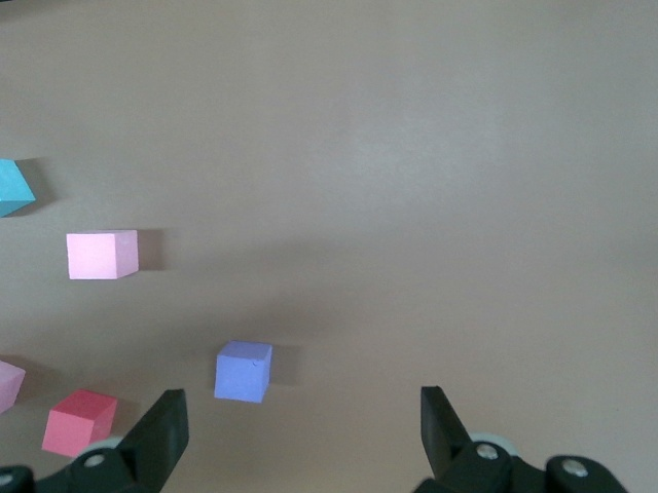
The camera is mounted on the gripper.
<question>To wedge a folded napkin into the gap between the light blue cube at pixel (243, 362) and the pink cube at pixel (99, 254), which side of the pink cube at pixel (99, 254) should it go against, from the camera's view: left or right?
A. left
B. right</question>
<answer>B.</answer>
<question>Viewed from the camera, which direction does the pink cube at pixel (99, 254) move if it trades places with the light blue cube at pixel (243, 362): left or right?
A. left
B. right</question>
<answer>B.</answer>
